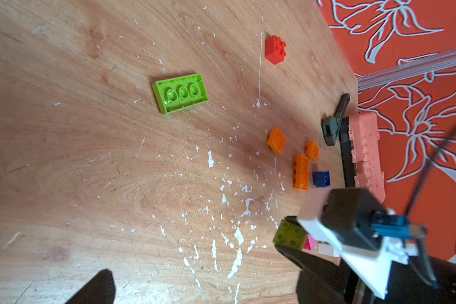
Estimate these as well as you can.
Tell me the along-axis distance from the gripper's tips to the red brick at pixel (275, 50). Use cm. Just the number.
33.2
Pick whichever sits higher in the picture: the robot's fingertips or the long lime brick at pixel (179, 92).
the long lime brick at pixel (179, 92)
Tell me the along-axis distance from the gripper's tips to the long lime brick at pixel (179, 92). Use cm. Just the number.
17.4
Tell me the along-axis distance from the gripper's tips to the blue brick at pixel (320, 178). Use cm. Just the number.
32.5
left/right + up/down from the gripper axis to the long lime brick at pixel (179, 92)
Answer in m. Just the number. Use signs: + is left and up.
+0.026, +0.047
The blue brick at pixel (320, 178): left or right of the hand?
right
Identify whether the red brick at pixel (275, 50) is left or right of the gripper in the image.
right
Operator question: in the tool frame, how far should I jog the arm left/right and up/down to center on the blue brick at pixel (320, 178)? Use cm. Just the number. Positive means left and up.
-25.0, -14.8
